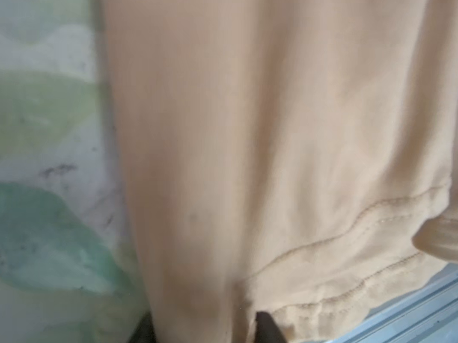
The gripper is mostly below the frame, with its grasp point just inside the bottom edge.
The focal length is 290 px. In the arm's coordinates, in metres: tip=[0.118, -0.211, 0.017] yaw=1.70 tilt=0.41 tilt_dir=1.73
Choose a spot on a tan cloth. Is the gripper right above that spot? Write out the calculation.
Tan cloth: pixel (316, 130)
Spot straight below the gripper: (205, 335)
Error right in the image ≈ 0.032 m
Error up in the image ≈ 0.061 m
Image right, in the arm's axes = (cos(yaw), sin(yaw)) = (cos(1.70), sin(1.70)) = (-0.129, 0.992)
Image up, in the arm's axes = (-sin(yaw), cos(yaw)) = (-0.992, -0.129)
Move = error right × image right + error up × image up = 0.032 × (-0.129, 0.992) + 0.061 × (-0.992, -0.129) = (-0.065, 0.024) m
Target = tip + move = (0.118, -0.211) + (-0.065, 0.024) = (0.053, -0.187) m
Length of the move = √((-0.065)² + 0.024²) = 0.069 m
Lined up (within 0.02 m)? 0.069 ≥ 0.02, so no
